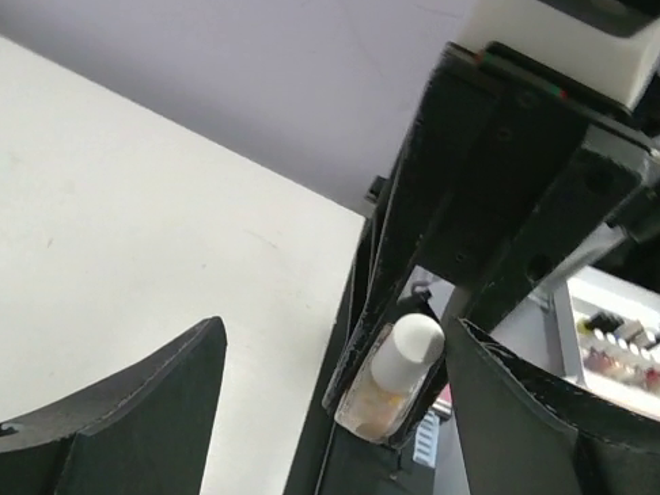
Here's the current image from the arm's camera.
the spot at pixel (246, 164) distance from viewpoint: 81.1 cm
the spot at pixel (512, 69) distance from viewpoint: 16.8 cm
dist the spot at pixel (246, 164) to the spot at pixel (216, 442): 42.1 cm
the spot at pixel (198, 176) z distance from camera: 76.0 cm
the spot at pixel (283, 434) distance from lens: 57.8 cm
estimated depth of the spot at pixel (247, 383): 59.8 cm
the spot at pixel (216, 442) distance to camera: 54.4 cm
